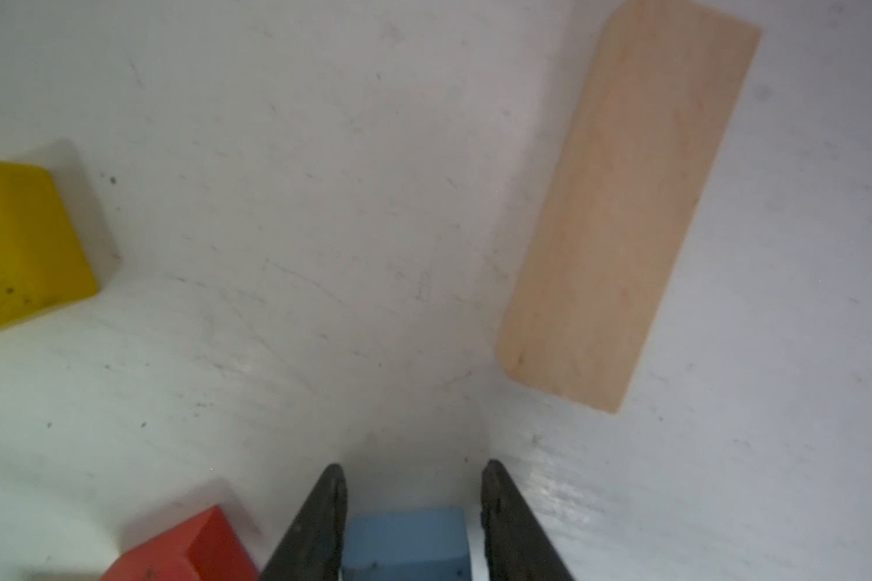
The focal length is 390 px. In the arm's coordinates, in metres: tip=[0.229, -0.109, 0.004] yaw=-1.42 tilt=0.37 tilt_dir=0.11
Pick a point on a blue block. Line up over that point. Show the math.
Blue block: pixel (406, 552)
Spot straight below the gripper: (417, 481)
Error right in the picture ≈ -0.003 m
Error up in the picture ≈ -0.007 m
Picture right, in the arm's axes = (cos(yaw), sin(yaw)) = (cos(-1.42), sin(-1.42)) = (0.150, -0.989)
Picture up, in the arm's axes = (-sin(yaw), cos(yaw)) = (0.989, 0.150)
Move = error right * picture right + error up * picture up = -0.003 * (0.150, -0.989) + (-0.007) * (0.989, 0.150) = (-0.007, 0.002) m
Target = tip + move = (0.229, -0.109) + (-0.007, 0.002) = (0.222, -0.107) m
Distance to move = sqrt((-0.007)^2 + 0.002^2) = 0.007 m
Lined up already (within 0.02 m)? 0.007 < 0.02, so yes
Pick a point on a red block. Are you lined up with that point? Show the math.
Red block: pixel (189, 572)
Spot straight below the gripper: (417, 481)
Error right in the picture ≈ -0.049 m
Error up in the picture ≈ -0.012 m
Picture right, in the arm's axes = (cos(yaw), sin(yaw)) = (cos(-1.42), sin(-1.42)) = (0.150, -0.989)
Picture up, in the arm's axes = (-sin(yaw), cos(yaw)) = (0.989, 0.150)
Move = error right * picture right + error up * picture up = -0.049 * (0.150, -0.989) + (-0.012) * (0.989, 0.150) = (-0.019, 0.047) m
Target = tip + move = (0.229, -0.109) + (-0.019, 0.047) = (0.210, -0.062) m
Distance to move = sqrt((-0.019)^2 + 0.047^2) = 0.051 m
Lined up (within 0.02 m)? 0.051 >= 0.02, so no
